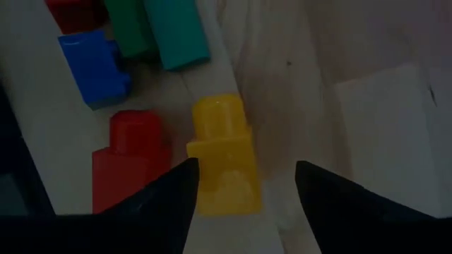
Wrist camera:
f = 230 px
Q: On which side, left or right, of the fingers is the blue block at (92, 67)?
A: Left.
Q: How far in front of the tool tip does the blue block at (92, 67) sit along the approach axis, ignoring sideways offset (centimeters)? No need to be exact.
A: 1 centimeter.
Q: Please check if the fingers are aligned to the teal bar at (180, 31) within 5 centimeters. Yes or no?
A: No.
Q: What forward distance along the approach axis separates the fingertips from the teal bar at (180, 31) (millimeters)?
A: 27 millimeters.
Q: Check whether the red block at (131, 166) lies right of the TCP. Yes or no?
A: No.
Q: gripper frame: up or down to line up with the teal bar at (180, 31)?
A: It's up.
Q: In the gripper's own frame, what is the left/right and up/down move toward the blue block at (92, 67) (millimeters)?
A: Shift 73 millimeters left and 45 millimeters up.
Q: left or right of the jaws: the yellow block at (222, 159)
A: Left.
